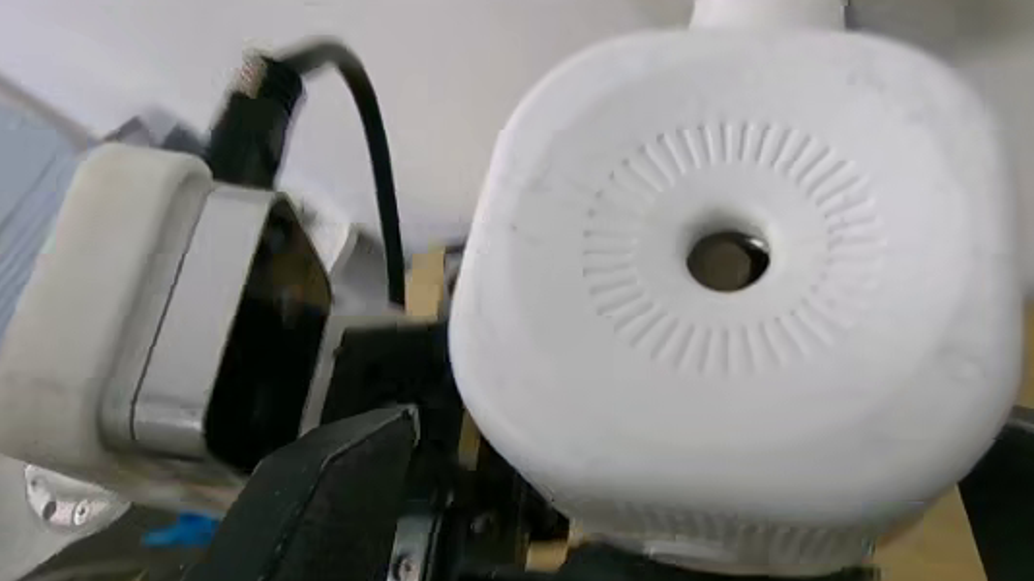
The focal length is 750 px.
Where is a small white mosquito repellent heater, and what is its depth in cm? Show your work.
Pixel: (736, 322)
Edge pixels: (544, 494), (949, 72)
Span in the image = √((949 - 544)² + (494 - 72)²) = 585 px
Physical span ≈ 6.2 cm
Distance from the camera = focal length × physical span / span in the image = 750 × 6.2 / 585 = 7.9 cm
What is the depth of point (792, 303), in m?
0.075
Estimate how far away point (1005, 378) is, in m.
0.068
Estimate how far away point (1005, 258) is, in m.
0.072
